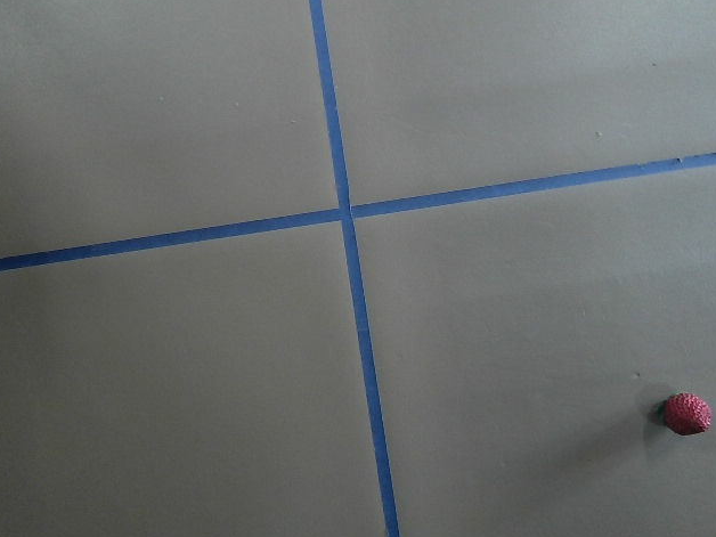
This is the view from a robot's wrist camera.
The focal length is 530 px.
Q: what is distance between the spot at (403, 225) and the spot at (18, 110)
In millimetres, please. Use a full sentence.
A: The direct distance between the spot at (403, 225) and the spot at (18, 110) works out to 322 mm.
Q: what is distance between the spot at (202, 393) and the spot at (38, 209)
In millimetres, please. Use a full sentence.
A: The direct distance between the spot at (202, 393) and the spot at (38, 209) works out to 197 mm.
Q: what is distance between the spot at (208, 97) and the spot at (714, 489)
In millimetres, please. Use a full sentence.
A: The direct distance between the spot at (208, 97) and the spot at (714, 489) works out to 500 mm.
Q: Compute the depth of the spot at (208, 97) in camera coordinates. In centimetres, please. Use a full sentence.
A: From the viewpoint of this photo, the spot at (208, 97) is 42.3 cm away.
